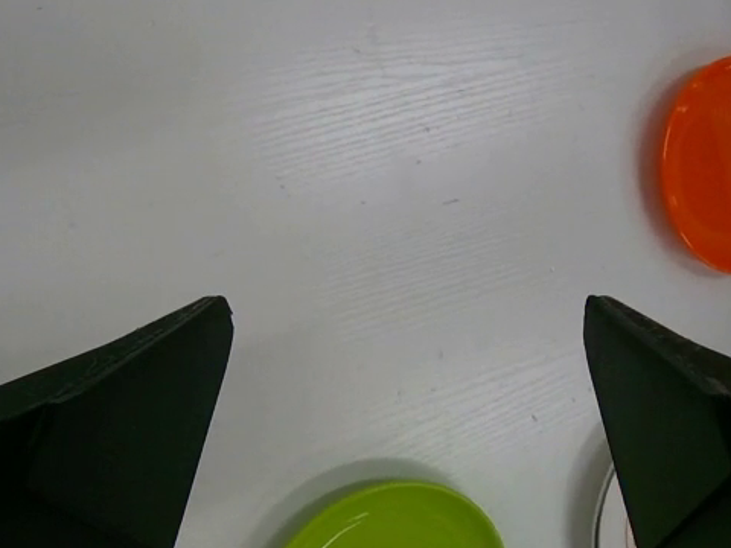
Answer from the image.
Operator: What's the fingertip-to-target distance if the target is the green plate at column 407, row 541? Answer in a sentence.
Robot: Distance from the claw tips to the green plate at column 407, row 541 is estimated at 9.7 inches.
